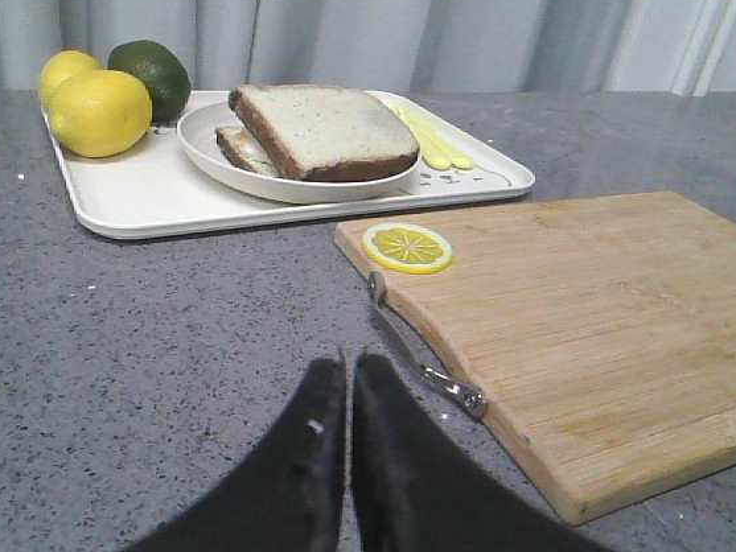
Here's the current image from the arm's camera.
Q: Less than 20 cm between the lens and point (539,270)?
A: No.
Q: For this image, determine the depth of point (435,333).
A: 0.350 m.
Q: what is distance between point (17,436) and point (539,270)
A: 0.309 m.
